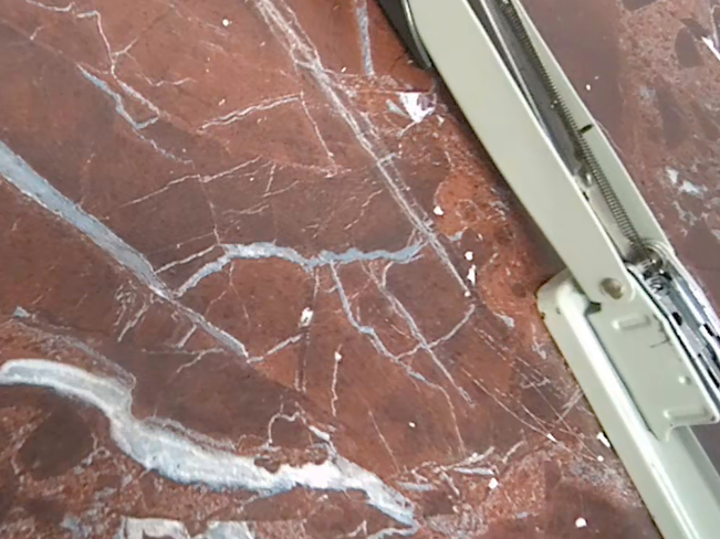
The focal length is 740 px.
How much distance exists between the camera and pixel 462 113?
25.1 centimetres

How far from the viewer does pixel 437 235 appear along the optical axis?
9.43 inches

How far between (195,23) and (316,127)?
0.05 m

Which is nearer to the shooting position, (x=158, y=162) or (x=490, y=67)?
(x=158, y=162)

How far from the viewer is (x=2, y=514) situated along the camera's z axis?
0.493 ft

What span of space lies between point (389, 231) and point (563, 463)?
8.1 centimetres

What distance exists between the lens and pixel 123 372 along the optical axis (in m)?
0.17

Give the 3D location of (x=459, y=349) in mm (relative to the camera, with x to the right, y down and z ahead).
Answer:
(26, 21, 232)

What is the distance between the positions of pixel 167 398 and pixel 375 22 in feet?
0.45

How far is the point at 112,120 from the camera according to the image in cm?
18.8

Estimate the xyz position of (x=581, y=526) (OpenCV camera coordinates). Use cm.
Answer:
(5.9, 6.9, 23.9)

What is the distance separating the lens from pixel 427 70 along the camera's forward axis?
0.25 meters

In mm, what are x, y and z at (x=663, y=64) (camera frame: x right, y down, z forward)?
(109, -73, 321)

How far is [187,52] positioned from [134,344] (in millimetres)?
81

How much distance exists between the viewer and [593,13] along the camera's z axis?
30.7 cm

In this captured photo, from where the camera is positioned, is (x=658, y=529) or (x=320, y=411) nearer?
(x=320, y=411)

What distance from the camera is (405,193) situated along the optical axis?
0.24m

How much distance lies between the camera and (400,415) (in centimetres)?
21.5

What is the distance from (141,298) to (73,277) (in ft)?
0.06
